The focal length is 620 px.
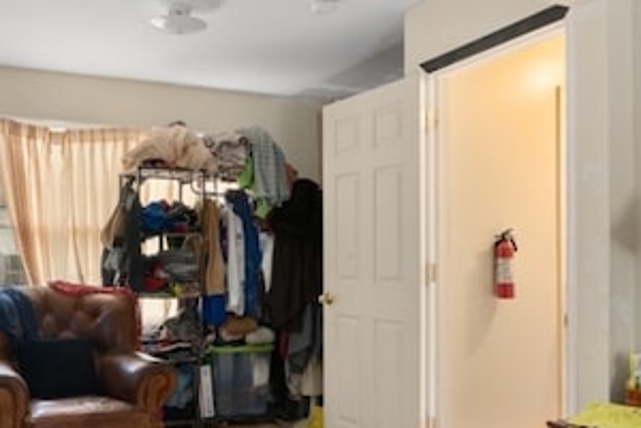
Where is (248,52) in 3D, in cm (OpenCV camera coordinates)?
(-49, -103, 413)

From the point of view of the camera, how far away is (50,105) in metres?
4.31

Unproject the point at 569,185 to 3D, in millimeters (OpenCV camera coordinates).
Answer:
(908, -92, 2490)

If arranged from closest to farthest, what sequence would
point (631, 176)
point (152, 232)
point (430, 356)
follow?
point (631, 176) → point (430, 356) → point (152, 232)

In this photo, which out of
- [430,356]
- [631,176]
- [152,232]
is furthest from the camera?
[152,232]

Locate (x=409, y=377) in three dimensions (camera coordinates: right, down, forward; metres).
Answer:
(0.43, 0.83, 3.14)

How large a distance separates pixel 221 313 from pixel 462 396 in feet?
5.55

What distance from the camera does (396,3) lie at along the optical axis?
3505 millimetres

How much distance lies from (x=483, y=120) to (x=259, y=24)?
137cm

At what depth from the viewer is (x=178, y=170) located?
13.9ft

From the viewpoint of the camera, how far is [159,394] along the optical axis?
2.98 meters

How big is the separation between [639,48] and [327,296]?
6.47ft

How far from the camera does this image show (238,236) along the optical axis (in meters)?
4.27

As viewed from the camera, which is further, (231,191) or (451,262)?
(231,191)

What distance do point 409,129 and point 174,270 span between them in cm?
183

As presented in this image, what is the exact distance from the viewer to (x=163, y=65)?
4.30 meters

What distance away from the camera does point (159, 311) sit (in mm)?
4455

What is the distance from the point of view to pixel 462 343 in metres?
3.34

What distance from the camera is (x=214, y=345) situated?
13.9 ft

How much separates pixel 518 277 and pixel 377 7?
1645mm

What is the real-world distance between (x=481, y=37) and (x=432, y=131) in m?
0.47

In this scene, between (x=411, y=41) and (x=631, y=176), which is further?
(x=411, y=41)

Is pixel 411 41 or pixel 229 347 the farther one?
pixel 229 347
